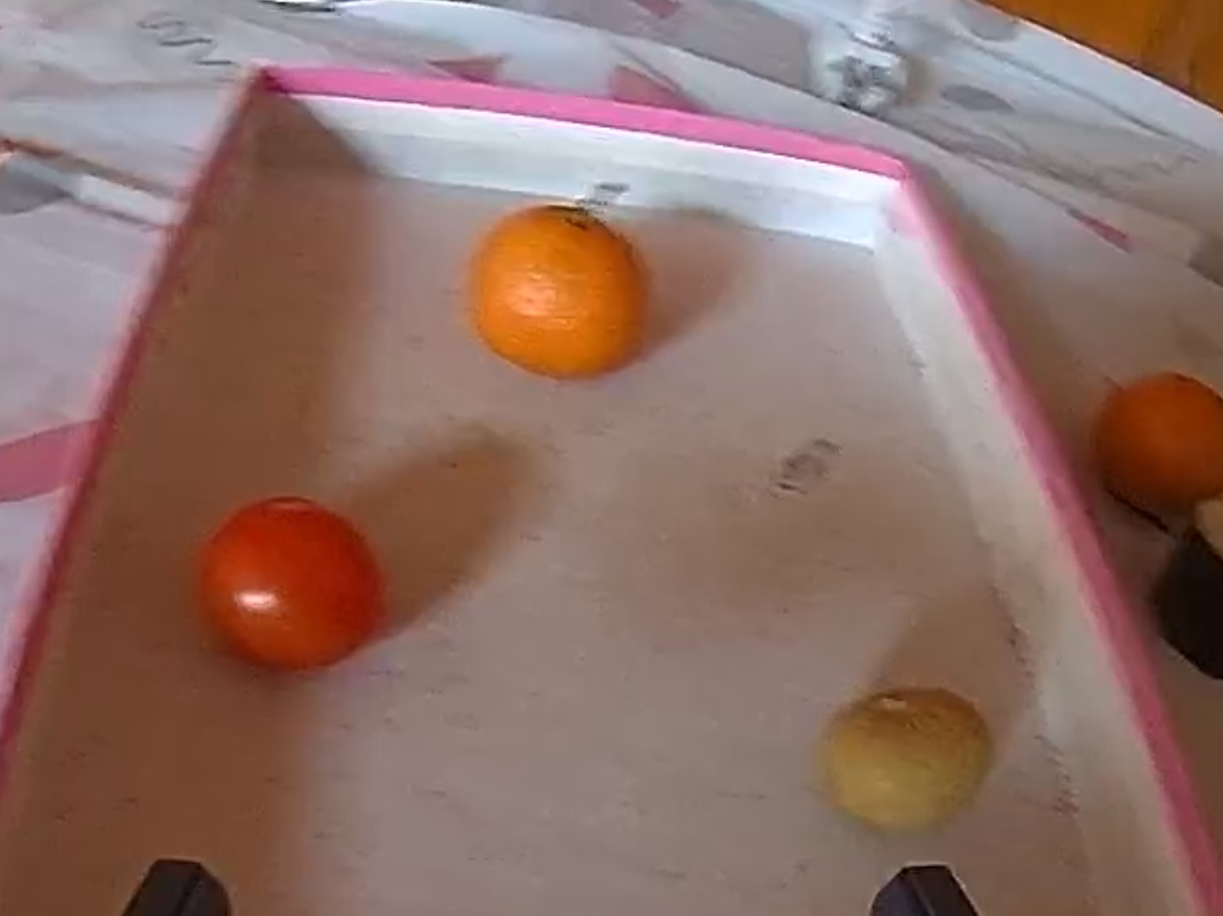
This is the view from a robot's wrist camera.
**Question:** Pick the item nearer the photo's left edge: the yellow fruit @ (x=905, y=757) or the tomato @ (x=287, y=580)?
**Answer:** The tomato

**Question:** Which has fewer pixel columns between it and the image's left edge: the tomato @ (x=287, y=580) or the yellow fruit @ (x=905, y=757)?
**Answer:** The tomato

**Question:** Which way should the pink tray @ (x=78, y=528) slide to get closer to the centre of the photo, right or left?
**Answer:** Right

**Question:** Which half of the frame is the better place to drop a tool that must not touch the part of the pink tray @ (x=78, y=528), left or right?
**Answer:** Right

